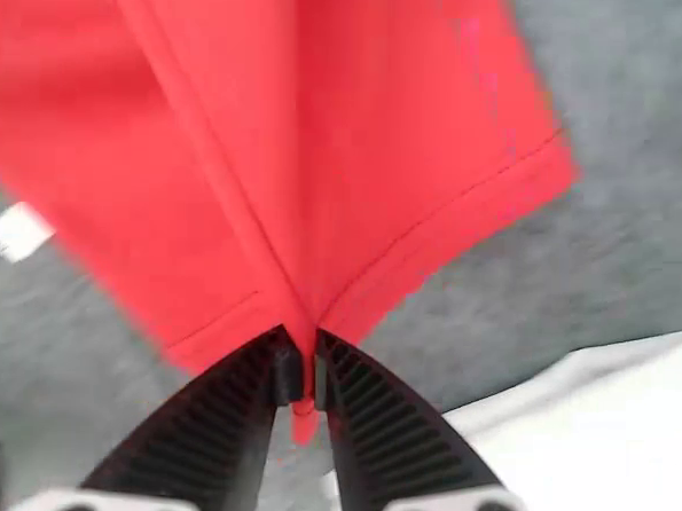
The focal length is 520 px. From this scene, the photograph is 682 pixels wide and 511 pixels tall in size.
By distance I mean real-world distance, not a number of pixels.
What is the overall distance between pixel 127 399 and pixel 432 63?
0.185 metres

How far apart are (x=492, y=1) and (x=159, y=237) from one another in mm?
135

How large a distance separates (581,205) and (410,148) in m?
0.073

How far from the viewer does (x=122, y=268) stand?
0.189m

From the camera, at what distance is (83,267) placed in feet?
0.640

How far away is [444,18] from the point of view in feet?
0.512

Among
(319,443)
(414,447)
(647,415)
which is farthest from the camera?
(319,443)

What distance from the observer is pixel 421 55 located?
0.160 metres

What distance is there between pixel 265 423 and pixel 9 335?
6.16 inches

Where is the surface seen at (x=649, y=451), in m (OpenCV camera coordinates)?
(0.123, 0.078, 0.206)

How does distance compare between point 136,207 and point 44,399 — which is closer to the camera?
point 136,207

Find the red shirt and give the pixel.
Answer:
(311,154)

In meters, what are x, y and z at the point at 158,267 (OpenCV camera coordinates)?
(-0.066, 0.004, 0.189)

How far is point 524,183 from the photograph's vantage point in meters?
0.178

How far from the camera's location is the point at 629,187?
0.192 metres

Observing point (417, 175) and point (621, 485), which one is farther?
point (621, 485)

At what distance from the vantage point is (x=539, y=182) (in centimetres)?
18.1

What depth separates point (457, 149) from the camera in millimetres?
173
